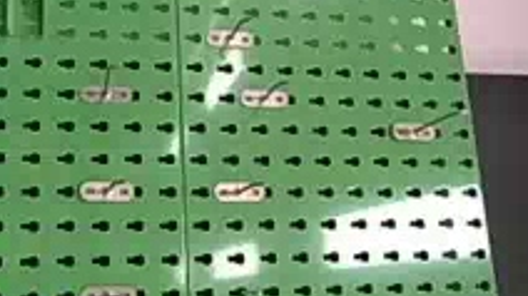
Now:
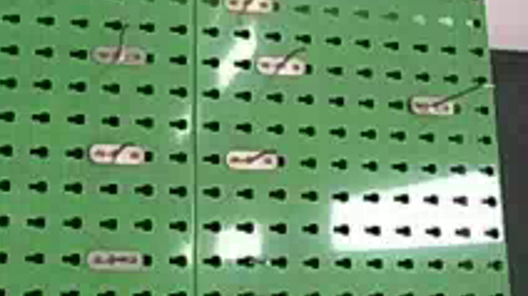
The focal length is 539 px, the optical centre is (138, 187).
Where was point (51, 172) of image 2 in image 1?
[42, 212]
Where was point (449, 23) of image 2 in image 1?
[425, 51]
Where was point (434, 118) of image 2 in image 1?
[415, 143]
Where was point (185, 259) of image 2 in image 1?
[178, 293]
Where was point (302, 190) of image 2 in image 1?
[291, 219]
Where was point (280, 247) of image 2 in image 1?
[270, 277]
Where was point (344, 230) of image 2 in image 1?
[334, 257]
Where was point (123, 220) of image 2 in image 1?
[115, 256]
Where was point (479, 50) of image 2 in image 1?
[456, 76]
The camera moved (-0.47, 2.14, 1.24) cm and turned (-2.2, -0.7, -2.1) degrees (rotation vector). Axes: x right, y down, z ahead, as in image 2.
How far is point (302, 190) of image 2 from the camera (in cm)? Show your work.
Same point in image 1: (291, 219)
Lens distortion: small
With the camera's turn undone = (291, 219) rotated by (2.2, 0.7, 2.1) degrees = (297, 204)
Disparity in y = 204 − 190 = 14 px
Pixels from centre = 204 − 187 = 17 px
Depth = (focal length × move down − pixels from centre × move ahead) ÷ disparity = (539 × 2.14 − 17 × 1.24) ÷ 14 = (1153.46 − 21.08) ÷ 14 = 1132.38 ÷ 14 = 80.9 cm
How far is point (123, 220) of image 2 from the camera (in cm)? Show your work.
Same point in image 1: (115, 256)
Lens distortion: small
With the camera's turn undone = (115, 256) rotated by (2.2, 0.7, 2.1) degrees = (120, 234)
Disparity in y = 234 − 220 = 14 px
Pixels from centre = 234 − 187 = 47 px
Depth = (focal length × move down − pixels from centre × move ahead) ÷ disparity = (539 × 2.14 − 47 × 1.24) ÷ 14 = (1153.46 − 58.28) ÷ 14 = 1095.18 ÷ 14 = 78.2 cm
